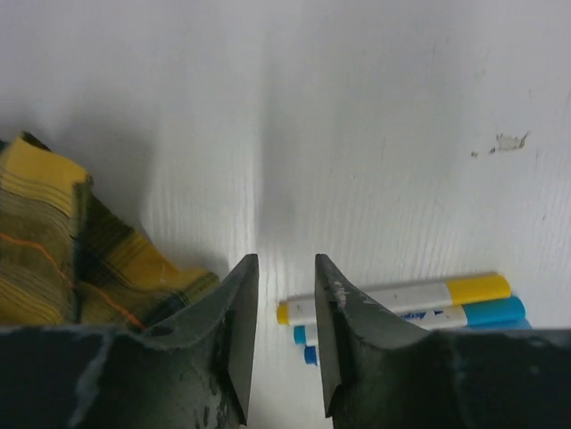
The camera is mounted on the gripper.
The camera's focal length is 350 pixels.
what depth is point (374,69) at
1. 44cm
2. 16cm
3. 27cm
4. 10cm
Answer:
2
For the log: distance between point (374,69) and point (534,222)?
1. 32cm
2. 11cm
3. 19cm
4. 54cm
Answer:
2
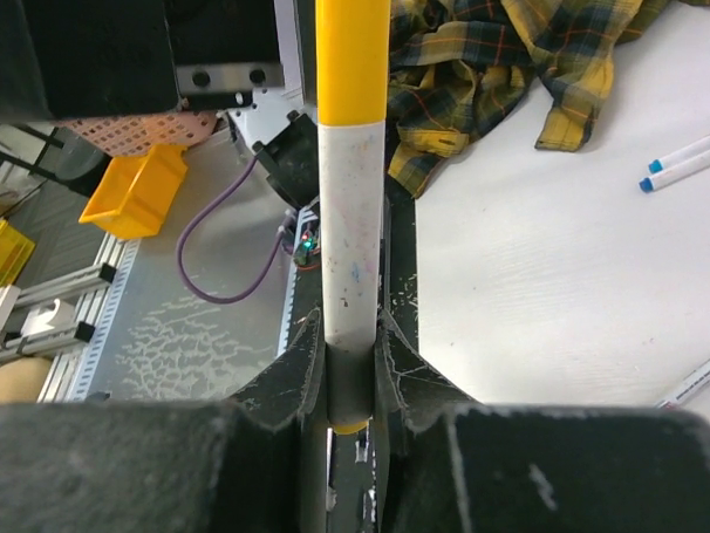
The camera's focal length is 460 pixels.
what depth is point (102,398) at
1. 133cm
2. 62cm
Answer:
2
For the log: distance between point (520,193) and point (102,398)?
1. 40cm
2. 60cm
Answer:
2
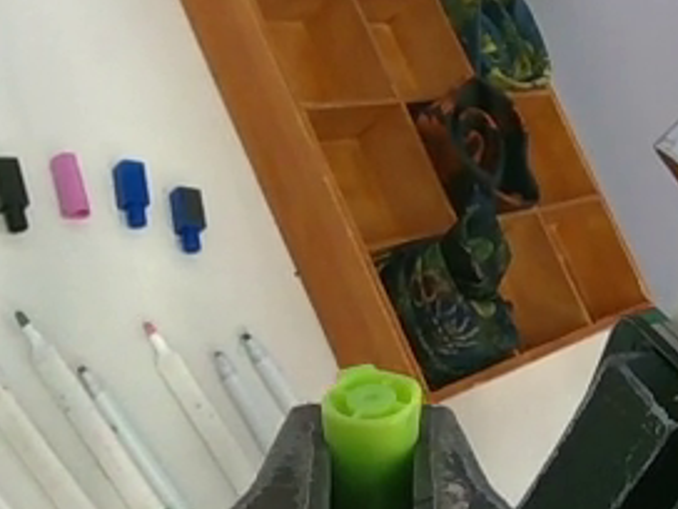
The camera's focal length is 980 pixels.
what depth is point (208,268) at
1. 50cm
2. 35cm
Answer:
1
For the log: distance between point (360,76) and point (666,126)?
1. 33cm
2. 64cm
Answer:
1
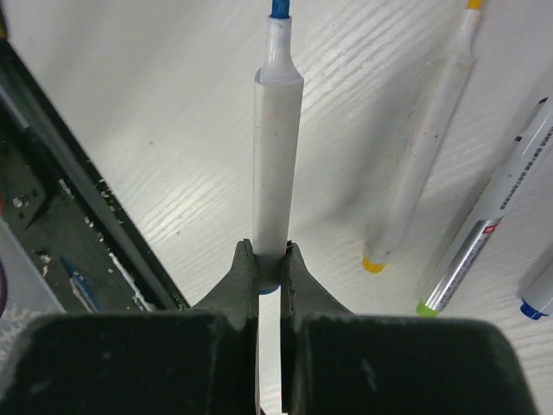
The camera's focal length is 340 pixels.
what depth is point (419,190) at
1. 26cm
2. 96cm
3. 14cm
4. 50cm
Answer:
3
For the log: distance between point (449,131) and point (186,356)?
1. 13cm
2. 51cm
3. 6cm
4. 26cm
Answer:
1
